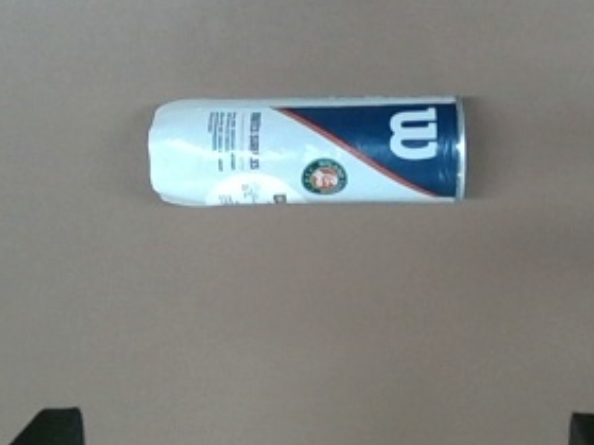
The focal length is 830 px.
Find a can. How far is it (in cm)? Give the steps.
Location: (368, 147)
Edges: (149, 152), (465, 148)
Span in pixels = sqrt((465 - 149)^2 + (152 - 148)^2) = 316 px
Actual span ≈ 20.8 cm
Depth = focal length * actual span / span in pixels = 830 * 20.8 / 316 = 54.6 cm
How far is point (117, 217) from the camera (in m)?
0.624
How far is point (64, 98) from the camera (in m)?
0.609
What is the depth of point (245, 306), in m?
0.638
